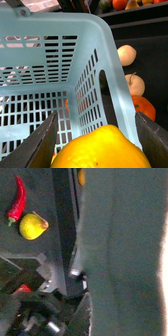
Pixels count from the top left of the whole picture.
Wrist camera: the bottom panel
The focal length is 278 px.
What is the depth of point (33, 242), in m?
0.815
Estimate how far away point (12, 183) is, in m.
0.768
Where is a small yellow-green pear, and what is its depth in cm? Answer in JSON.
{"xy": [32, 224], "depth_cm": 74.8}
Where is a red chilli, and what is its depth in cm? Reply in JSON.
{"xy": [19, 202], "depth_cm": 74.5}
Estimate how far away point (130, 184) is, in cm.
4.5
